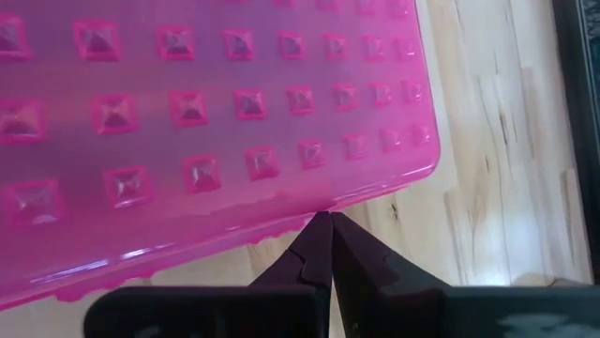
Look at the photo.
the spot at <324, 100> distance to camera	11 centimeters
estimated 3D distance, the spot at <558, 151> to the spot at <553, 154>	1 centimeter
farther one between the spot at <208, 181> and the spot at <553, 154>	The spot at <553, 154>
